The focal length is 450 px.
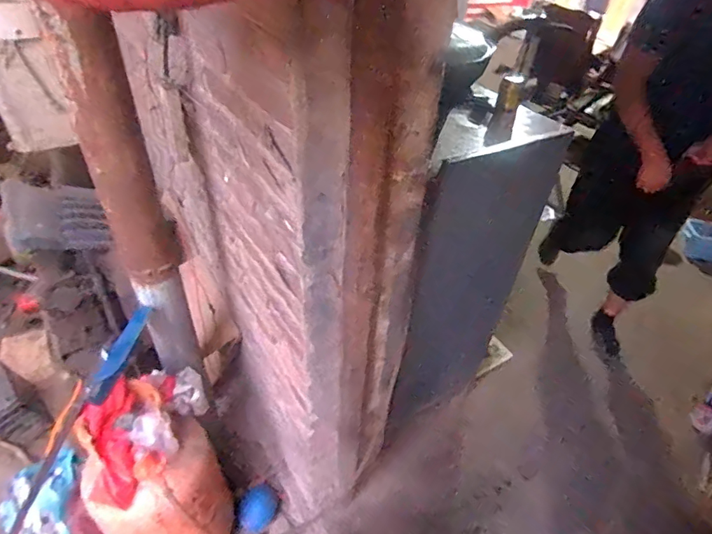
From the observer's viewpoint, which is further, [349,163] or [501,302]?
[501,302]

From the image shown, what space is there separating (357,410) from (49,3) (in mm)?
978

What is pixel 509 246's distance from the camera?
1432mm

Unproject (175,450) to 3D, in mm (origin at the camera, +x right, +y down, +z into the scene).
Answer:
(-449, 459, 1159)

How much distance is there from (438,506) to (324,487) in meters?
0.37

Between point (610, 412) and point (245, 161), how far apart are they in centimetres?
166.7

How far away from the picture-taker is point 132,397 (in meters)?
1.14

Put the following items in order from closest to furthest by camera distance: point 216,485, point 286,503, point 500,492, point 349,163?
point 349,163 < point 216,485 < point 500,492 < point 286,503

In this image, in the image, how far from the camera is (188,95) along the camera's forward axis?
1051 mm

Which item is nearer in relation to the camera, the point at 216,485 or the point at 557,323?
the point at 216,485

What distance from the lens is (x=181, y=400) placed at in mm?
1254

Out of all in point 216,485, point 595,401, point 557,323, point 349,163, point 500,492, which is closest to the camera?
point 349,163

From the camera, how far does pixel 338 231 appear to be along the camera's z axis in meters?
0.77

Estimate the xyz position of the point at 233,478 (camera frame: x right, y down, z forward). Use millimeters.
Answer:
(-401, 699, 1523)

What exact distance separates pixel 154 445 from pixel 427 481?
0.84m

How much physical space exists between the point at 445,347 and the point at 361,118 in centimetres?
104.3

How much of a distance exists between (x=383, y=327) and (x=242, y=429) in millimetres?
943

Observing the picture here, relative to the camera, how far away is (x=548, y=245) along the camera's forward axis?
2114 millimetres

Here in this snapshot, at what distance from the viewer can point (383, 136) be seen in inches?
25.51

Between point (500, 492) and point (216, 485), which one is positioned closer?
point (216, 485)

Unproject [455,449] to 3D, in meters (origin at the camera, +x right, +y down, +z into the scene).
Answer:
(0.339, 0.612, 1.518)

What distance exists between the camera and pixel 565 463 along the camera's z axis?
153.7 cm

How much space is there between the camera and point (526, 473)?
1.50 m
